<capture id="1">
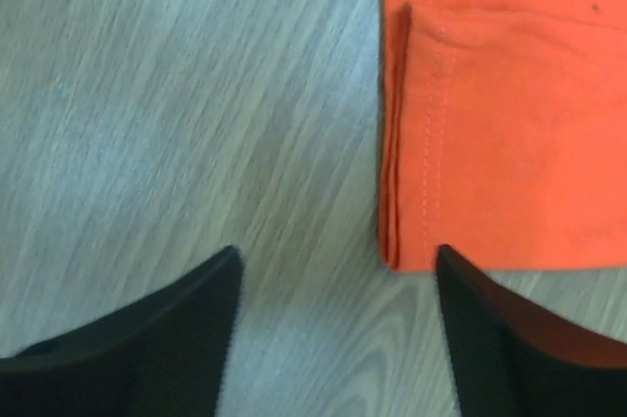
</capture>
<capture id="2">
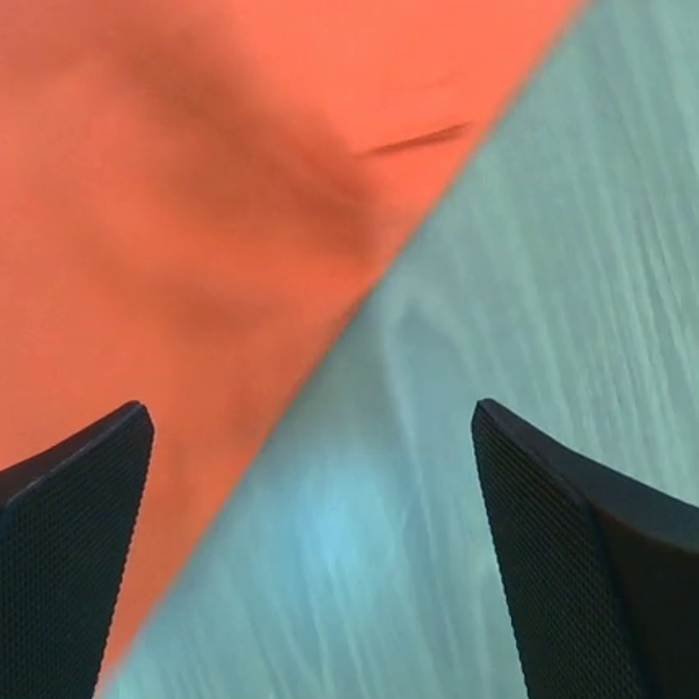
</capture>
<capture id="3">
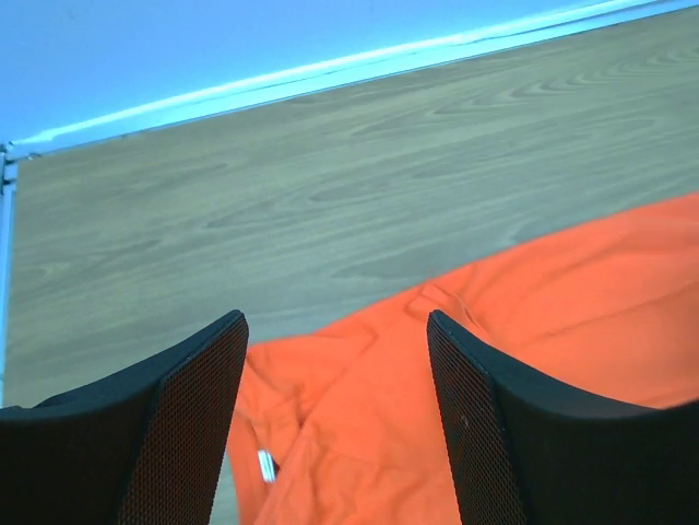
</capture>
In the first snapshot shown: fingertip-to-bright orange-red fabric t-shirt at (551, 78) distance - 11.6 cm.
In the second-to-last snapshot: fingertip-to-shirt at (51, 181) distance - 12.7 cm.
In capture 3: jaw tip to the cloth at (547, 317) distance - 32.1 cm.
